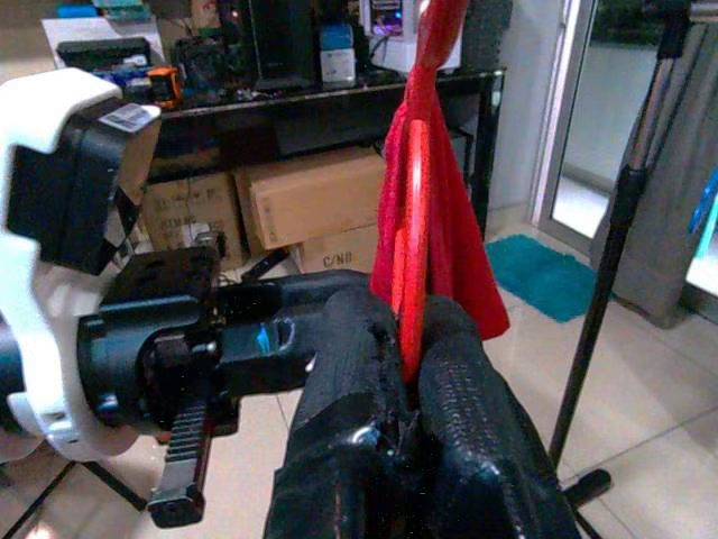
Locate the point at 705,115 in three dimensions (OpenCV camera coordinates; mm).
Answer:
(724, -314, 940)

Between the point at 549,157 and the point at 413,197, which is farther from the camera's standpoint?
the point at 549,157

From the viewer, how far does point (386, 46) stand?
1122 millimetres

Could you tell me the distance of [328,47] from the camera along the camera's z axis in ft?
3.63

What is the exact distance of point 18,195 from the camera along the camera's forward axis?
0.345 ft

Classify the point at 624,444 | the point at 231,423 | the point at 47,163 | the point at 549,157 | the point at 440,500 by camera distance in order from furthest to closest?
the point at 549,157
the point at 624,444
the point at 231,423
the point at 47,163
the point at 440,500

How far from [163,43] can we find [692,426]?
1486 mm

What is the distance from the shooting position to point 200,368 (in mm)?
136

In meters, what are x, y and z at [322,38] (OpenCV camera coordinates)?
(-0.085, -0.549, 1.096)

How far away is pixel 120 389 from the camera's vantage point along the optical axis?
0.13 m

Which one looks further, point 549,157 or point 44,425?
point 549,157

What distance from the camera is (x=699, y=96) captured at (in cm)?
94.1

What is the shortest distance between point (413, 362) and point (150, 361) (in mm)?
91

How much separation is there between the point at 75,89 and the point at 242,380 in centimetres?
9.2

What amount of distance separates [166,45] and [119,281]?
120.1 centimetres

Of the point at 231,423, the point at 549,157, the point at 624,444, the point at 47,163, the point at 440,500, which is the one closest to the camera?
the point at 440,500

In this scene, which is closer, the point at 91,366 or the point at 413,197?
the point at 413,197

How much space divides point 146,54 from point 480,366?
122.7 cm

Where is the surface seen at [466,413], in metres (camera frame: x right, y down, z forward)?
(0.014, 0.020, 0.060)

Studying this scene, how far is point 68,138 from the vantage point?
4.17 inches

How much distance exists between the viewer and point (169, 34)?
1.12 m

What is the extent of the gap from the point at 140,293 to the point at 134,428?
1.61 inches

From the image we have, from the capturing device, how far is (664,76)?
1.605 feet
